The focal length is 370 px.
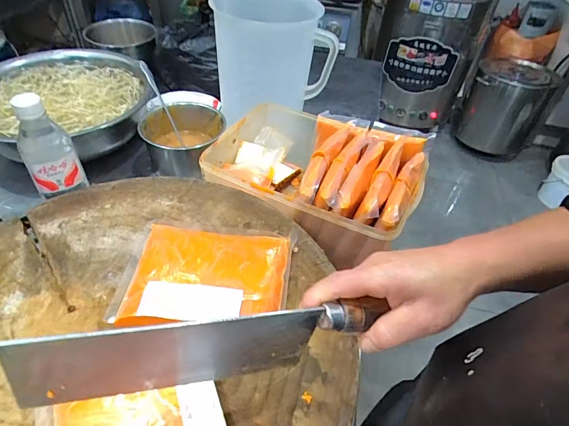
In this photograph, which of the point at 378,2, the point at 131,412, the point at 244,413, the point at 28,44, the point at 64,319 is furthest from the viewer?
the point at 28,44

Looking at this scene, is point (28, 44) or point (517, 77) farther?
point (28, 44)

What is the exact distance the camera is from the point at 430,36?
1.831 m

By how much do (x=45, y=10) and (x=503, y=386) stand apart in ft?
8.800

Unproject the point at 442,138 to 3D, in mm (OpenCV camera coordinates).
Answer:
(984, -463, 2391)

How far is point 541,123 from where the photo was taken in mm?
2031

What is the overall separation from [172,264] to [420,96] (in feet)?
6.567

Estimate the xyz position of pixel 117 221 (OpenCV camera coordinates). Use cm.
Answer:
(-21.6, 1.1, 47.3)

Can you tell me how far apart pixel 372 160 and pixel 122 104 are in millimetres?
474

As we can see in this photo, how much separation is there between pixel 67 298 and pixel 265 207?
261 millimetres

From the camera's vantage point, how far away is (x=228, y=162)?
0.632 m

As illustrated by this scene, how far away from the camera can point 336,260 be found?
54.1cm

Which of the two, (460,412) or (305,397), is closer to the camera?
(460,412)

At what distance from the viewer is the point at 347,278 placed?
0.922 feet

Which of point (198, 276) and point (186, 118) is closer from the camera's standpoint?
point (198, 276)

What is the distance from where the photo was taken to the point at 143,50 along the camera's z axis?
2.949 ft

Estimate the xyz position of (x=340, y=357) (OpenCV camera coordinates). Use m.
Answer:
(0.055, 0.144, 0.373)

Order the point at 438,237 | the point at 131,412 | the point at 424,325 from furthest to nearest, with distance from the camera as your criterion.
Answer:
the point at 438,237, the point at 131,412, the point at 424,325

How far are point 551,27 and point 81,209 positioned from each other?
7.805 ft

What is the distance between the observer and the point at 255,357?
293 mm

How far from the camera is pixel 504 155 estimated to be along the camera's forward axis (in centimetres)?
217.7

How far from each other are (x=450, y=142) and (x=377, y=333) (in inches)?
91.85

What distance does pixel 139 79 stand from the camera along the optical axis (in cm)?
76.1
